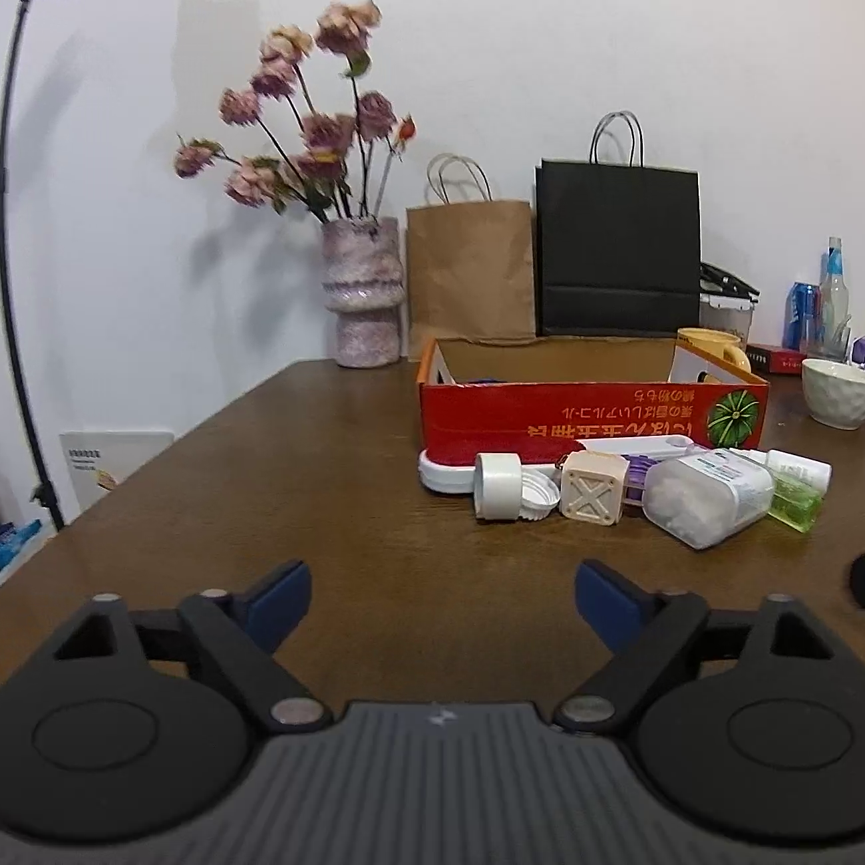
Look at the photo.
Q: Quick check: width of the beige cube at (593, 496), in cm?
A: Somewhere near 4.4cm.
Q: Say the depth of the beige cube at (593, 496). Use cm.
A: About 32.3cm.
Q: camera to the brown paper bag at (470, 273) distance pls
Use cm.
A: It's roughly 75.9cm from the lens.
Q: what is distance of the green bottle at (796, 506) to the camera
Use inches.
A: Roughly 11.3in from the viewpoint.
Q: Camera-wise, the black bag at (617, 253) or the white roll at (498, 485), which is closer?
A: The white roll is closer to the camera.
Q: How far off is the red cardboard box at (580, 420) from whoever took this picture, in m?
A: About 0.410m.
